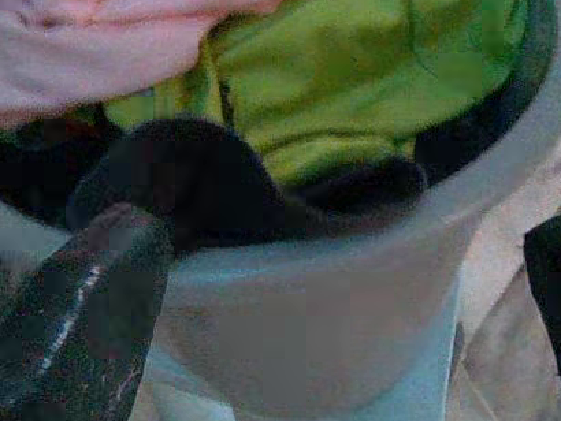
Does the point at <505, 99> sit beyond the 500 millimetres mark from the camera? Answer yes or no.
No
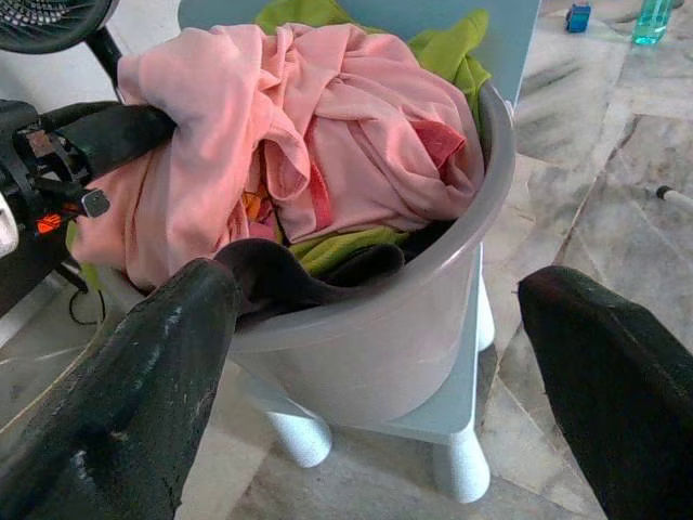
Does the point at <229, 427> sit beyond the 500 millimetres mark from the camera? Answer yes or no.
Yes
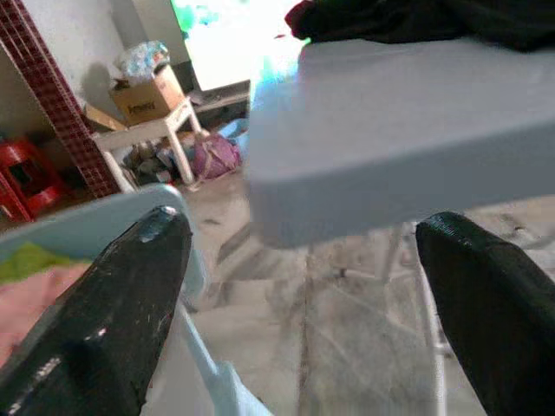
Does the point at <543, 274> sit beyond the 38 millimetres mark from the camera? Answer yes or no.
Yes
